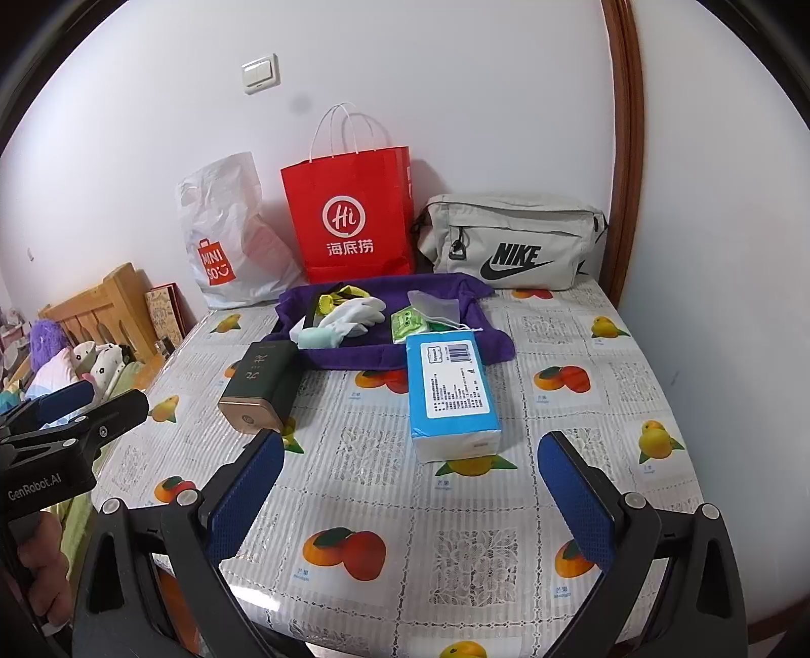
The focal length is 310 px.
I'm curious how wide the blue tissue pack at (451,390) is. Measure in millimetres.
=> About 87 mm.
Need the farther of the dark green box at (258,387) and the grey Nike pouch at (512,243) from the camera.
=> The grey Nike pouch.
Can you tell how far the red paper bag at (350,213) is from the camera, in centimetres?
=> About 54 cm.
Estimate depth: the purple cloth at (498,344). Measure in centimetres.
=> About 44 cm.
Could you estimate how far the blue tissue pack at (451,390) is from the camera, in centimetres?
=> About 32 cm.
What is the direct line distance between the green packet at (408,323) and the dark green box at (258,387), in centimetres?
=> About 23 cm.
